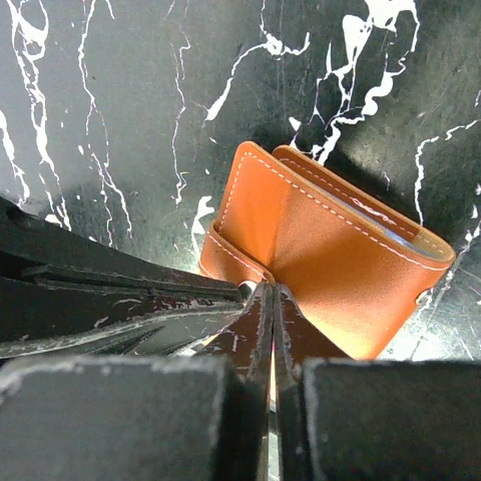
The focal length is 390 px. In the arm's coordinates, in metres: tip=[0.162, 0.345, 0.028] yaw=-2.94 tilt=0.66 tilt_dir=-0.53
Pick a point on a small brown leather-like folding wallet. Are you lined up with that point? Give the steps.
Small brown leather-like folding wallet: pixel (293, 225)
Where the gripper would land if it went straight down: (297, 274)
Error right in the picture ≈ 0.007 m
Error up in the picture ≈ 0.030 m
Picture right, in the arm's axes = (cos(yaw), sin(yaw)) = (cos(-2.94), sin(-2.94)) = (-0.980, -0.200)
Picture up, in the arm's axes = (-sin(yaw), cos(yaw)) = (0.200, -0.980)
Move = error right * picture right + error up * picture up = 0.007 * (-0.980, -0.200) + 0.030 * (0.200, -0.980) = (-0.001, -0.031) m
Target = tip + move = (0.162, 0.345) + (-0.001, -0.031) = (0.161, 0.314) m
Length of the move = sqrt((-0.001)^2 + (-0.031)^2) = 0.031 m
Lined up (within 0.02 m)? 0.031 >= 0.02, so no
